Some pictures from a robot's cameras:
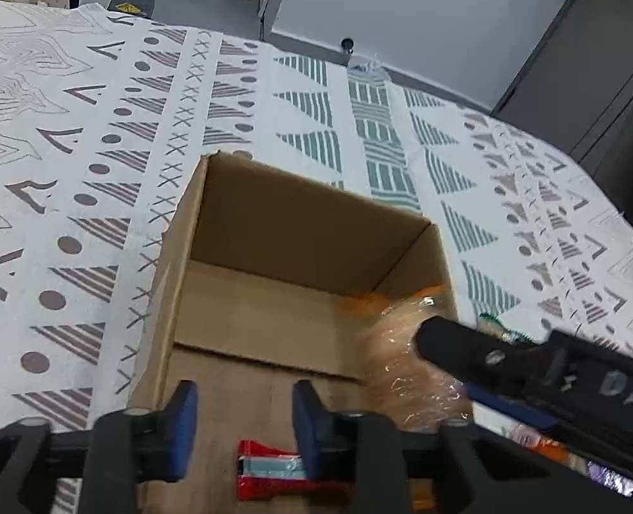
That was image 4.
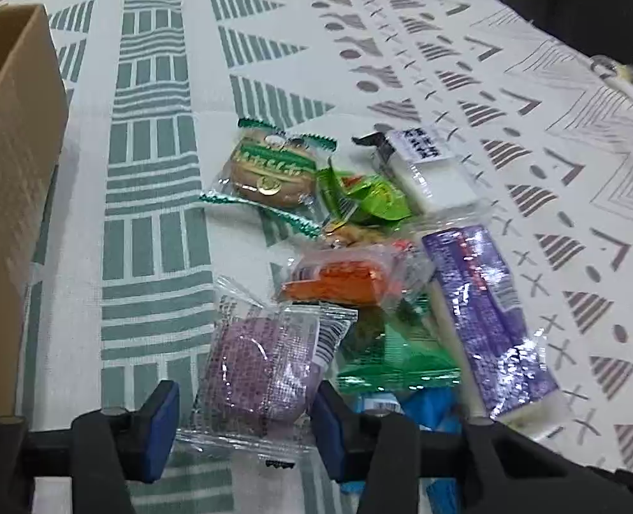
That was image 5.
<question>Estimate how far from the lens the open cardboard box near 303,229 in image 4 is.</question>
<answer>30.1 centimetres</answer>
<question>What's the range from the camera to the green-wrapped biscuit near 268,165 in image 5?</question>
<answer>25.3 centimetres</answer>
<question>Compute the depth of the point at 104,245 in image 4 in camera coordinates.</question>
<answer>30.8 centimetres</answer>
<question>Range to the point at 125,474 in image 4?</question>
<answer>6.9 centimetres</answer>
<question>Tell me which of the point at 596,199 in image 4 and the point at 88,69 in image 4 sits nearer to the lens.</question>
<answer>The point at 88,69 in image 4</answer>
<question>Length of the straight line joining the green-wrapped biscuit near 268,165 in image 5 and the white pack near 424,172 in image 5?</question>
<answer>9.3 centimetres</answer>
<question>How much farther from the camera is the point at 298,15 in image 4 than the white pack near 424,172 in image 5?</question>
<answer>114.5 centimetres</answer>
